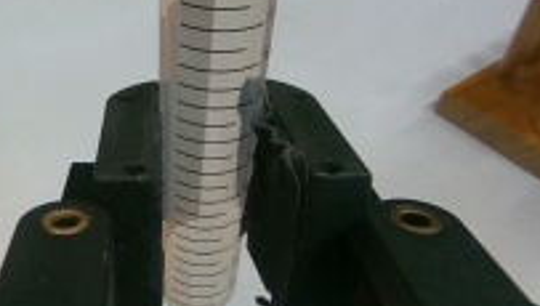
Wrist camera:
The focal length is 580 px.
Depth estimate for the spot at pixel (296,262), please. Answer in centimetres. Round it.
8cm

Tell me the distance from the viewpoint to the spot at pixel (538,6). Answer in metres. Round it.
0.34m

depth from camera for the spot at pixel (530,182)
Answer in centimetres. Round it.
33cm

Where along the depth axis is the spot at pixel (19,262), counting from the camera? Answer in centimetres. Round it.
6cm

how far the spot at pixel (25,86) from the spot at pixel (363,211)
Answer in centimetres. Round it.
27cm

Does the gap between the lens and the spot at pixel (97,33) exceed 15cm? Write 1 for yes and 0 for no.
1

